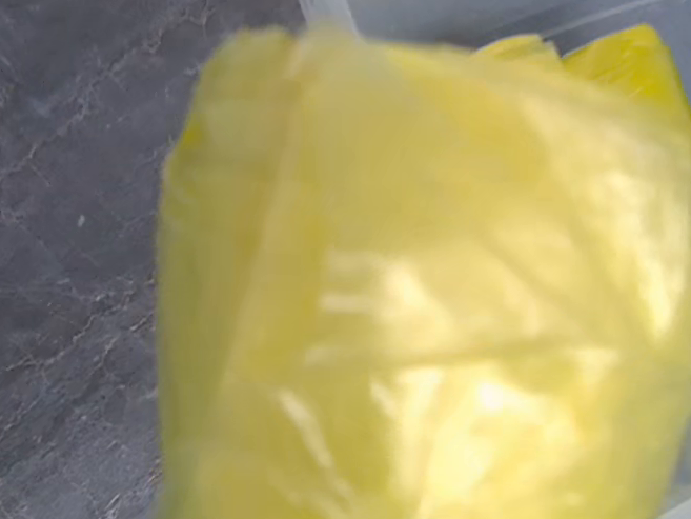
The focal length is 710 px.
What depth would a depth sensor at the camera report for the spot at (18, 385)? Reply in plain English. The depth is 9.5 inches.
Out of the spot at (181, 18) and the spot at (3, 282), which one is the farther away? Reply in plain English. Looks like the spot at (181, 18).
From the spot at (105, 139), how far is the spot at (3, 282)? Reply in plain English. approx 2.5 inches
